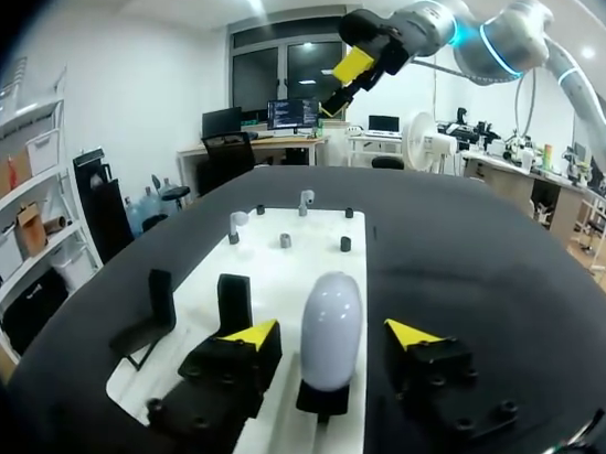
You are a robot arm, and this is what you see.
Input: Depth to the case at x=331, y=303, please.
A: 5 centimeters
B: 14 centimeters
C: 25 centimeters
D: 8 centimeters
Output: D
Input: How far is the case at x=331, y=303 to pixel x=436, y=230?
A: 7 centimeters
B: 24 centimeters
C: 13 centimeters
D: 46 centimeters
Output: B
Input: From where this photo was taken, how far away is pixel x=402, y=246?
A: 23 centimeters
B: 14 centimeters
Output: A
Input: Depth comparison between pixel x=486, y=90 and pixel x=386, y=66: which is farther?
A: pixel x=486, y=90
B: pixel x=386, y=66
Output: A
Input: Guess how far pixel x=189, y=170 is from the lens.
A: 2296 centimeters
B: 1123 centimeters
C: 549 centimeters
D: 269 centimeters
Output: D
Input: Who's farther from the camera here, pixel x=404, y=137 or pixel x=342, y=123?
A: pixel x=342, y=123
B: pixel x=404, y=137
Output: A
